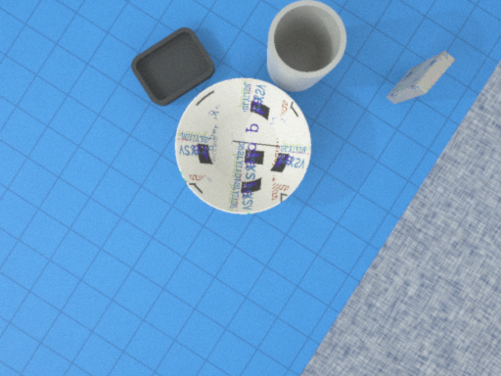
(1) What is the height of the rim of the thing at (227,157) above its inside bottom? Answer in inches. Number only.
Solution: 2
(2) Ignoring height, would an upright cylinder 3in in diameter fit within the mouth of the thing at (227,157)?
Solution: yes
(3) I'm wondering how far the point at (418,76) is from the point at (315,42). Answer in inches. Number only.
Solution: 4
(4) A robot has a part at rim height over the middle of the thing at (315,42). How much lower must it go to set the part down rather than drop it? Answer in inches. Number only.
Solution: 4
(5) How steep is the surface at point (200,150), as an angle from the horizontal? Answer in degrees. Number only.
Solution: 53
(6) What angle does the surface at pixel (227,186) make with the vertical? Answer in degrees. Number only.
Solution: 37
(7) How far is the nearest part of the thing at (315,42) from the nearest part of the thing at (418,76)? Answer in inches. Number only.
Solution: 3
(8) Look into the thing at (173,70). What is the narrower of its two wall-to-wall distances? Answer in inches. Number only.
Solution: 2
